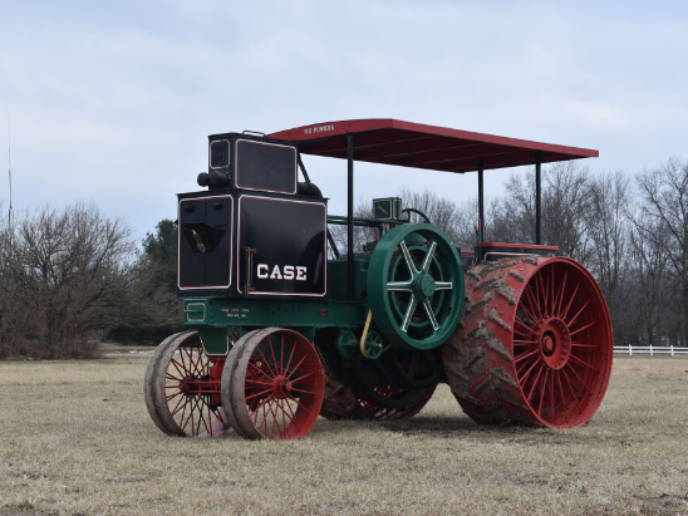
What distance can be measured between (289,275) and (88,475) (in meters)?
3.37

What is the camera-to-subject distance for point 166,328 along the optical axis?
2299 inches

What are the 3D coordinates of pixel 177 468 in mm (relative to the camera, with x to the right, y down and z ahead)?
(-1306, 1655, 8039)

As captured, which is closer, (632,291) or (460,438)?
(460,438)

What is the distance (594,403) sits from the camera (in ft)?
39.7

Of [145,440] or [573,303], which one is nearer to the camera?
[145,440]

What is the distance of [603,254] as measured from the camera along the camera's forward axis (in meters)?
60.6

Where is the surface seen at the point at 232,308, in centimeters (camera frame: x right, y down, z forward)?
(-110, 50, 1016)

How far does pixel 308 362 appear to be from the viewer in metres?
10.3

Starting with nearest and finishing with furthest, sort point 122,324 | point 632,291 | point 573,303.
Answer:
point 573,303 → point 122,324 → point 632,291

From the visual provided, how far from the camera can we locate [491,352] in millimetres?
10859

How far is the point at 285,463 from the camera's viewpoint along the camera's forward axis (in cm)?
827

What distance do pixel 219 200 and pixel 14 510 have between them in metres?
4.23

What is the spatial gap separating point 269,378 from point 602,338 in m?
4.61

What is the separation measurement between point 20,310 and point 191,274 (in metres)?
28.8

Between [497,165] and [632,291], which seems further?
[632,291]

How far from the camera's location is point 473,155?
1324 centimetres

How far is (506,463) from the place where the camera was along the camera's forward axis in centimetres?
830

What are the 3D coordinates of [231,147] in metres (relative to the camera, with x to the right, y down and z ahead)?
(-1.12, -1.10, 10.23)

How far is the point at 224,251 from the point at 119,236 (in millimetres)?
31601

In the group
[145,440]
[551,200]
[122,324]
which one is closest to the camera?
[145,440]

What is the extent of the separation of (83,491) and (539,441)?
4.88 metres

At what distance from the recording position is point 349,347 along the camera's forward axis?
11.2 m
